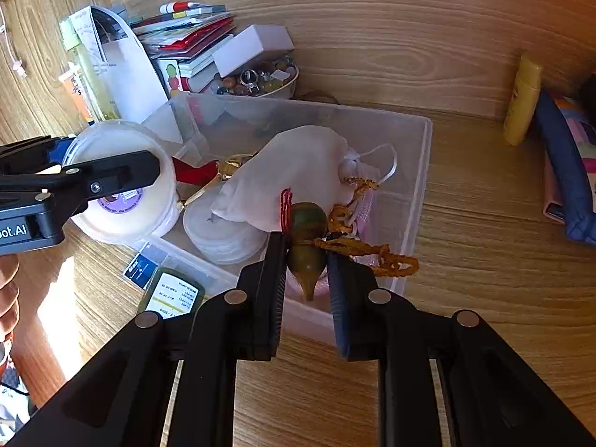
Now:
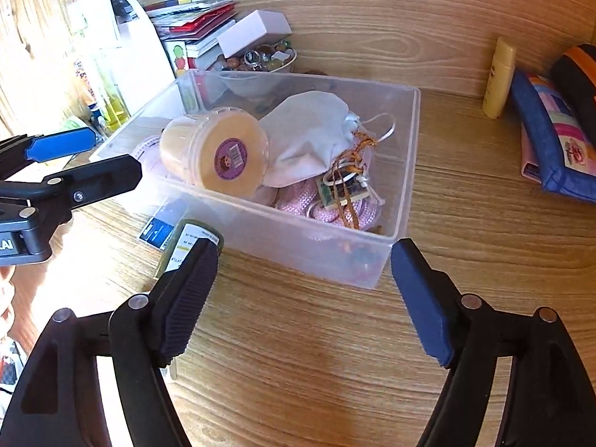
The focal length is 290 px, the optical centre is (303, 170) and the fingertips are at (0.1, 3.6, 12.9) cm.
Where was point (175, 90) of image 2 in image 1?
[169, 110]
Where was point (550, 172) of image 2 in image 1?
[576, 219]
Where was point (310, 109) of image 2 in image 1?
[304, 147]
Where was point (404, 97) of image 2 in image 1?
[413, 129]
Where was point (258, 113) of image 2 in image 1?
[256, 138]
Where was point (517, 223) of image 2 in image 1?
[535, 275]
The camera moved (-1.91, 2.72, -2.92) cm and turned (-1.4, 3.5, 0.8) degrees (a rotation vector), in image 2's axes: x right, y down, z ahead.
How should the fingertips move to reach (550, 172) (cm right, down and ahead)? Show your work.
Same point in image 1: (576, 219)
Lens distortion: too large to triangulate
Depth by eye ≈ 17.9 cm
Right of the camera ≈ 21.0 cm
Down from the camera ≈ 0.1 cm
From the fingertips = (right, down, depth) - fingertips = (21.0, 0.1, 17.9) - (0.1, 3.6, 12.9) = (20.9, -3.5, 5.0) cm
If I closed now, would that point be between the fingertips? no
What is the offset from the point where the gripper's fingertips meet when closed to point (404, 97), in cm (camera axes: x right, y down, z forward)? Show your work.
Same point in image 1: (413, 129)
Lens distortion: too large to triangulate
Depth by eye ≈ 24.0 cm
Right of the camera ≈ 9.0 cm
Down from the camera ≈ -6.4 cm
From the fingertips = (right, down, depth) - fingertips = (9.0, -6.4, 24.0) - (0.1, 3.6, 12.9) = (8.9, -10.0, 11.1) cm
If I closed now, would that point be between the fingertips? no
